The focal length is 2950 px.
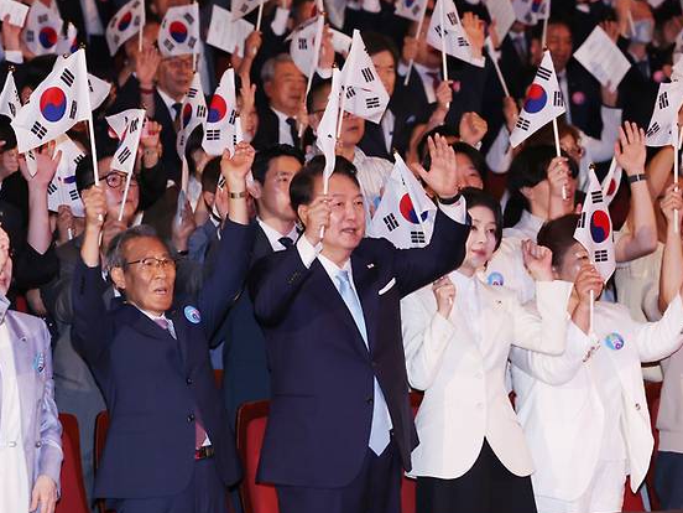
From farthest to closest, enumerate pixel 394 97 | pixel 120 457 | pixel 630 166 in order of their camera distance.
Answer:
pixel 394 97
pixel 630 166
pixel 120 457

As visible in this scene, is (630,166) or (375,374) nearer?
(375,374)

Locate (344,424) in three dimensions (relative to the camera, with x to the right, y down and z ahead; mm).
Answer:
(10, 522, 9182)

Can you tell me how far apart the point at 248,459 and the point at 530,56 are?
8.15m

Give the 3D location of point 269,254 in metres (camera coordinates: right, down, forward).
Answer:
(-0.24, -0.01, 9.89)

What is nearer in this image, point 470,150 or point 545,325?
point 545,325

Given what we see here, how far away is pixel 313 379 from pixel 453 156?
0.87 m

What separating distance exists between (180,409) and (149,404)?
0.10 meters

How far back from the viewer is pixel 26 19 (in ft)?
50.4

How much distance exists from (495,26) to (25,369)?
831 cm

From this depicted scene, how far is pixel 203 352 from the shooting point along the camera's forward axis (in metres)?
9.49

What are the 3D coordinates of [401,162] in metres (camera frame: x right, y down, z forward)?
(0.20, -0.32, 10.07)

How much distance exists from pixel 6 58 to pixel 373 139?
189 centimetres

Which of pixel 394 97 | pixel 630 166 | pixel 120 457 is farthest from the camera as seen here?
pixel 394 97

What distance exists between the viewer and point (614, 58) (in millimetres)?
15019

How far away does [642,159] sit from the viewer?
11.6 meters

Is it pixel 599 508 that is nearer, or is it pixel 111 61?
pixel 599 508

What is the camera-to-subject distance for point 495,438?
965 centimetres

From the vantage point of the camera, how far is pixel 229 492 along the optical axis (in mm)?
10166

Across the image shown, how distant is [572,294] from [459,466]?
1.21 metres

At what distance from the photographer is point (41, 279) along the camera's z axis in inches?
398

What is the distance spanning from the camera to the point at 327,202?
9.24 metres

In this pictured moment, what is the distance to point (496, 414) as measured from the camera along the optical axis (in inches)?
383
